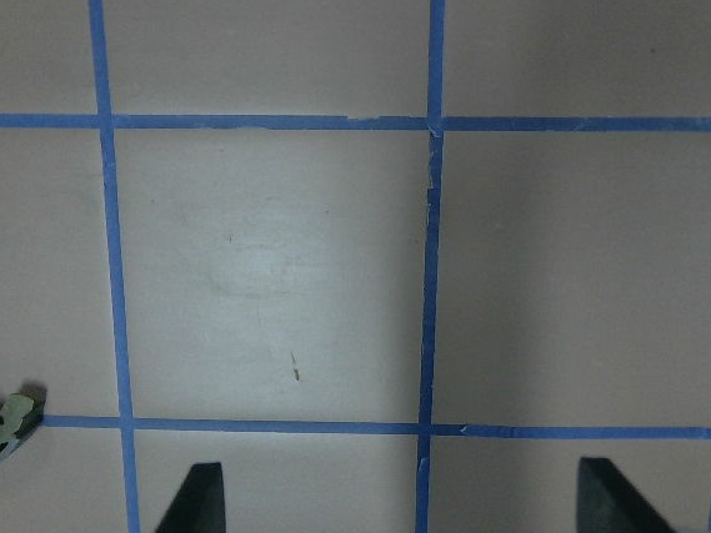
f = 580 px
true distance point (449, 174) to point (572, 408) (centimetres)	21.1
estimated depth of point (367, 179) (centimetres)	42.6
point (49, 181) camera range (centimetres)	43.1
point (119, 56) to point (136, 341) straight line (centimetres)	21.3
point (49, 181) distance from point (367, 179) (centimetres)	23.8
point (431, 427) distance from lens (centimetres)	46.6
